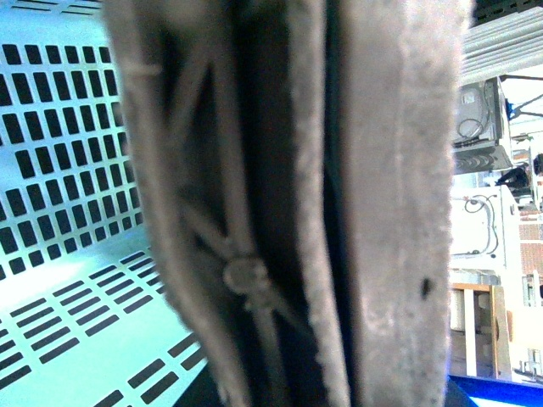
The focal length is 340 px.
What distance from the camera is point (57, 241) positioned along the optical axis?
0.273m

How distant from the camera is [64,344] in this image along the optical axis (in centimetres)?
22.8

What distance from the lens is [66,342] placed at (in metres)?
0.230

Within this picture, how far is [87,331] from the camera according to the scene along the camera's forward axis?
0.239m

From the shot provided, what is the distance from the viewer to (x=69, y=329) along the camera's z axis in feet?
0.788
